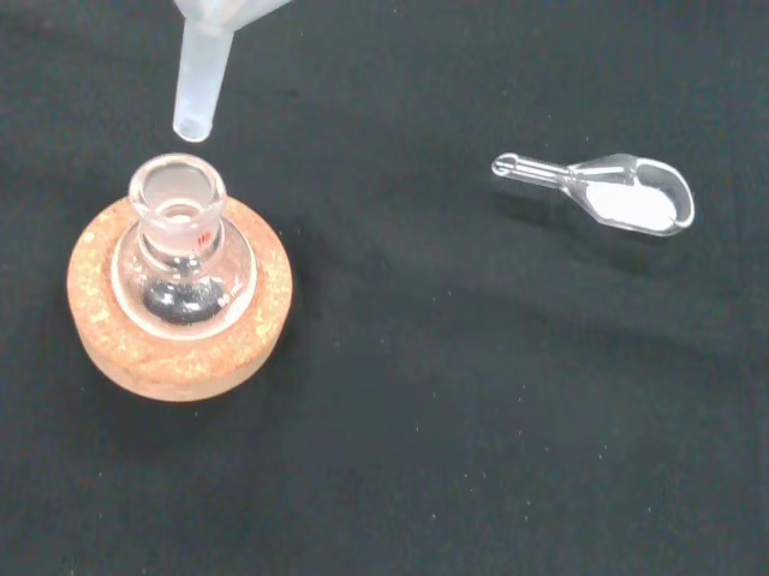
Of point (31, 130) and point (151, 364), point (151, 364) is higher.
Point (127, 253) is 4.1 centimetres above the table.
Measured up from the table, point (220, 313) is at 3.0 centimetres.
